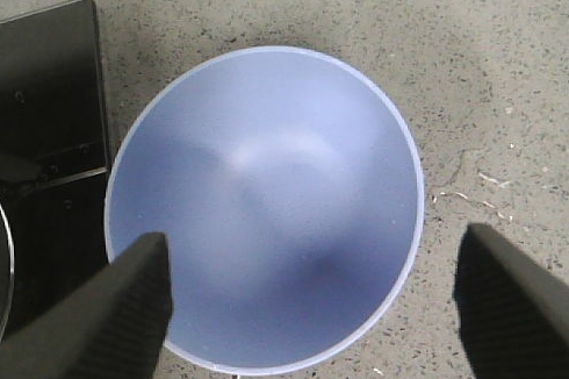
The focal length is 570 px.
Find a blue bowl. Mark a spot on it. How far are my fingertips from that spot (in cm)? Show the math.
Where the fingertips would meet: pixel (321, 269), depth ≈ 11.7 cm
Blue bowl: pixel (273, 162), depth ≈ 33.5 cm
Ahead = object depth - fingertip depth = 33.5 - 11.7 = 21.8 cm
Right of the fingertips ≈ -2.7 cm
Down from the fingertips ≈ -0.4 cm
Total distance = sqrt(ahead^2 + right^2 + down^2) = sqrt(21.8^2 + (-2.7)^2 + (-0.4)^2) = 22.0 cm
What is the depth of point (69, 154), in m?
0.36
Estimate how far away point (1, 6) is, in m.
0.42
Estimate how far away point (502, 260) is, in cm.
9.5
